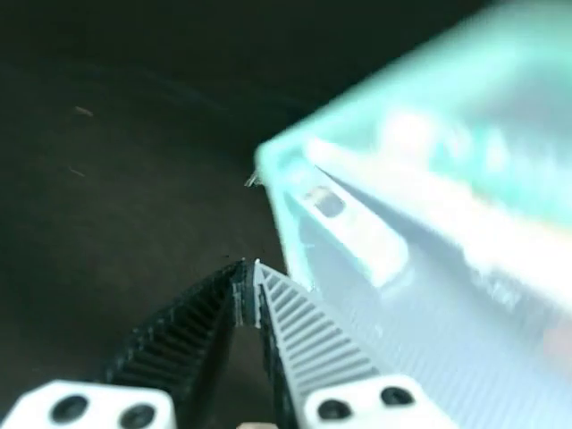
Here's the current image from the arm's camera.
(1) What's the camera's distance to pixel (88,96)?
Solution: Approximately 21.1cm.
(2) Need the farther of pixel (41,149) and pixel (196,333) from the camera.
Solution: Pixel (41,149) is further away.
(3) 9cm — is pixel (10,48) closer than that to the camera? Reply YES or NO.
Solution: NO
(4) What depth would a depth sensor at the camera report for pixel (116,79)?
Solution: Close to 20.9cm.
